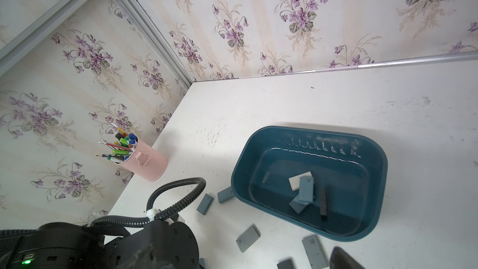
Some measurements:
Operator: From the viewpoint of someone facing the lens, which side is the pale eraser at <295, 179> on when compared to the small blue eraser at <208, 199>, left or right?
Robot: left
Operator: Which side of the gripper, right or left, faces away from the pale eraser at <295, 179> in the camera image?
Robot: left
